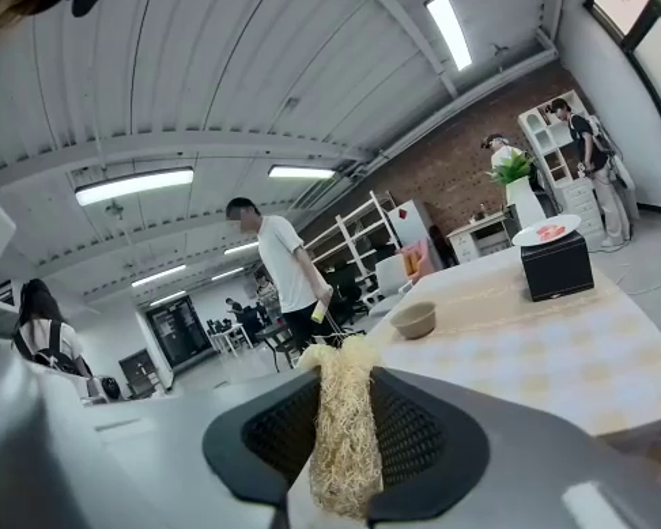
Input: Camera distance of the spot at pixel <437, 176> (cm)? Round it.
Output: 323 cm
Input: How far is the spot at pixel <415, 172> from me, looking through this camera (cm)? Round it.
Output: 348 cm
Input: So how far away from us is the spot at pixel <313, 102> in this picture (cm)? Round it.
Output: 212 cm
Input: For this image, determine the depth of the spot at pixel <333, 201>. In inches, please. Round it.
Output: 195 in
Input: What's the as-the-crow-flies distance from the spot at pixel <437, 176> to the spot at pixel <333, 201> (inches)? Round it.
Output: 98 in
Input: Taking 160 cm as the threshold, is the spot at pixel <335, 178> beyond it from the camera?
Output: Yes
